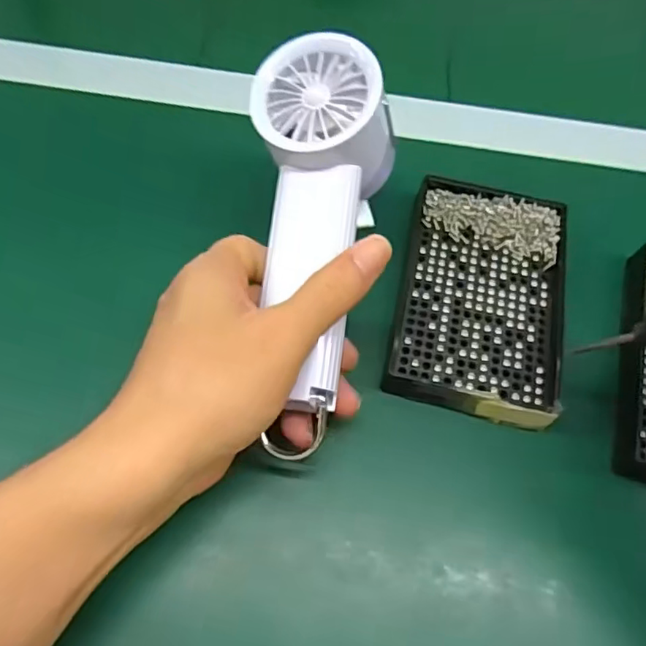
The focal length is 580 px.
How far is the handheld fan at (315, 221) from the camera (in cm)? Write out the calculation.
Edge pixels: (301, 35), (315, 450)
Real size ~ 19.9 cm
Size in pixels = sqrt((315 - 301)**2 + (450 - 35)**2) = 415 px
Depth = focal length * real size / size in pixels = 580 * 19.9 / 415 = 27.8 cm
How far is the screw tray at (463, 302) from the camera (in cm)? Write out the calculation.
Edge pixels: (508, 191), (466, 414)
Real size ~ 12.9 cm
Size in pixels = sqrt((508 - 466)**2 + (414 - 191)**2) = 227 px
Depth = focal length * real size / size in pixels = 580 * 12.9 / 227 = 33.0 cm
